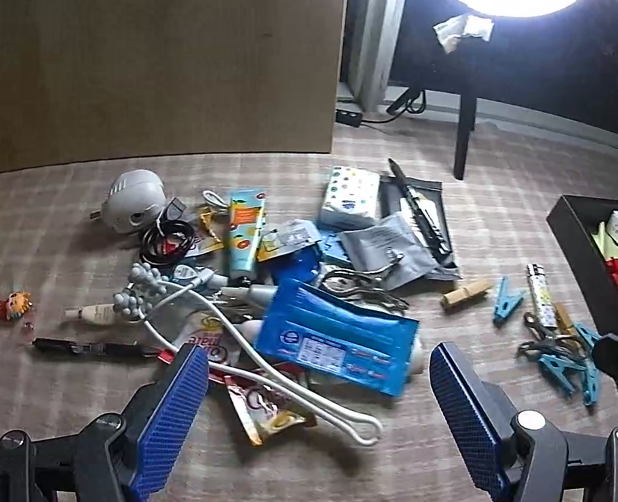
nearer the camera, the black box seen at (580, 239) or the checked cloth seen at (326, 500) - The checked cloth.
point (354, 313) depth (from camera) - 29.6 centimeters.
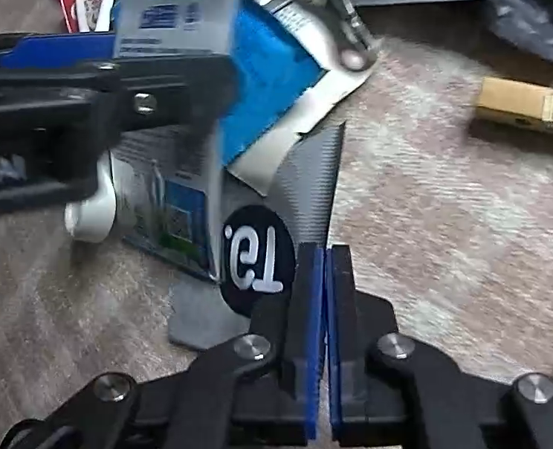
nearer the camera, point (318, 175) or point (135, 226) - Point (318, 175).
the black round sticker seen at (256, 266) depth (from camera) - 15.4 centimeters.
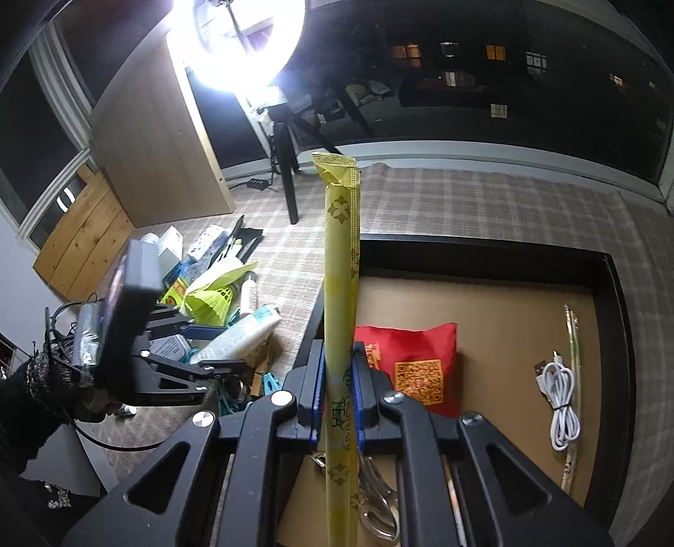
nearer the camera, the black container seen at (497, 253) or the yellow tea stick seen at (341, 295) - The yellow tea stick.
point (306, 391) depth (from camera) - 8.6 centimeters.
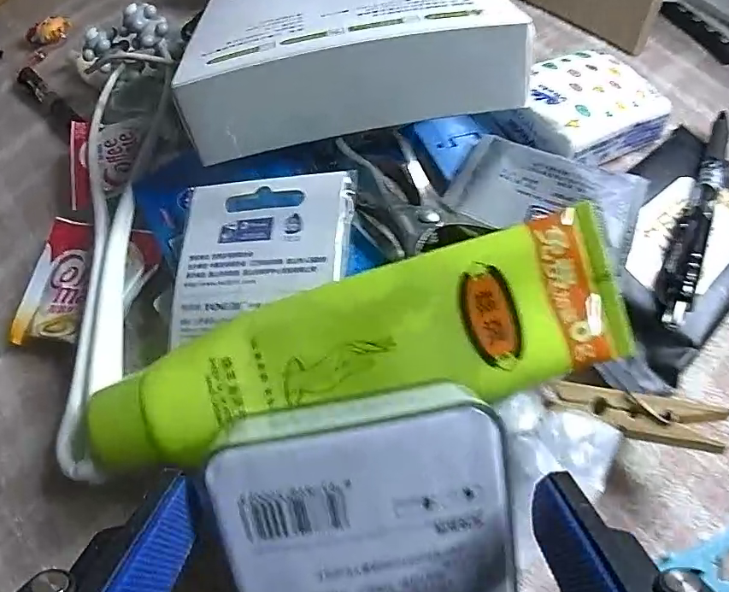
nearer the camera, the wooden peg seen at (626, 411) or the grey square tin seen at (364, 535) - The grey square tin.
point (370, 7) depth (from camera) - 17.1 centimeters.
